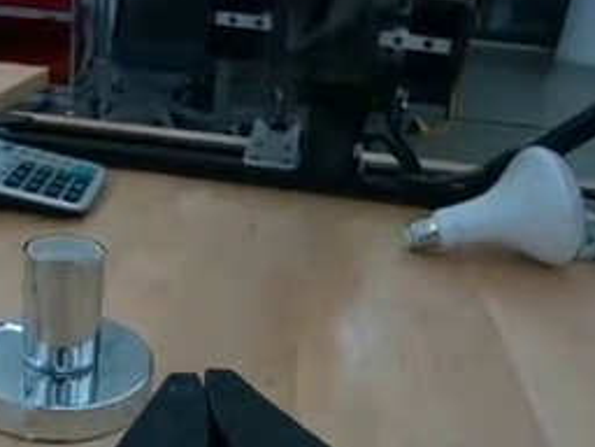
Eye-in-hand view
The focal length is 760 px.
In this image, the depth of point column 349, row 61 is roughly 21.5 inches.
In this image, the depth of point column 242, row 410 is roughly 3.6 inches.
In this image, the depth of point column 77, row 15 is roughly 134.8 inches.
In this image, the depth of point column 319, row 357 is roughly 18.0 inches.
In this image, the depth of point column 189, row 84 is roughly 153.4 inches.
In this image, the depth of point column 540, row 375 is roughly 19.0 inches.
